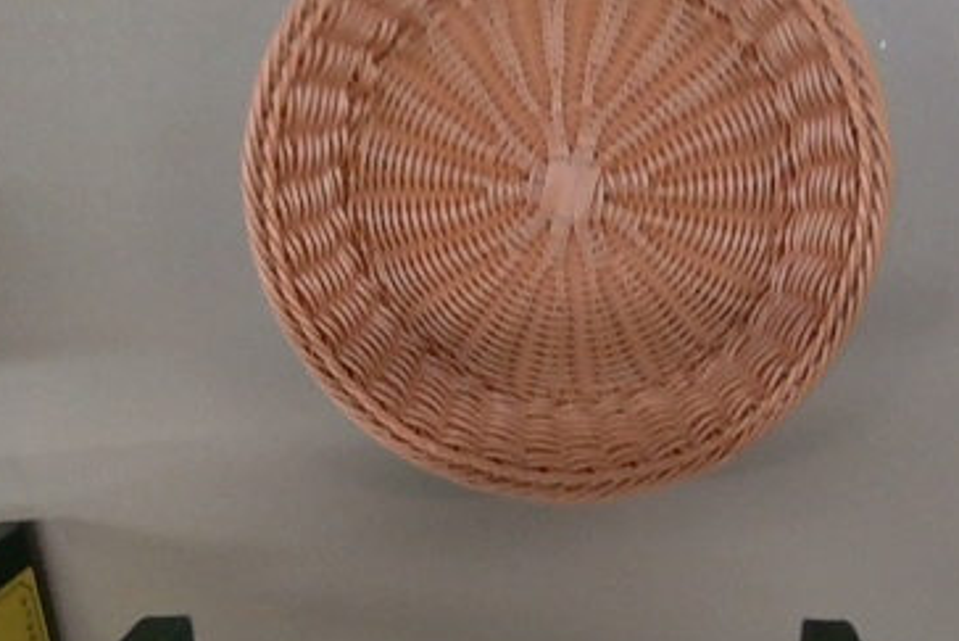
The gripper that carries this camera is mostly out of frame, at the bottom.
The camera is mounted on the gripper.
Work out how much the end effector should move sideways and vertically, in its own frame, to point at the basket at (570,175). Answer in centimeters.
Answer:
right by 0.9 centimeters and up by 5.9 centimeters
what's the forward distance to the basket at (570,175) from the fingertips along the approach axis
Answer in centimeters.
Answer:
35.8 centimeters
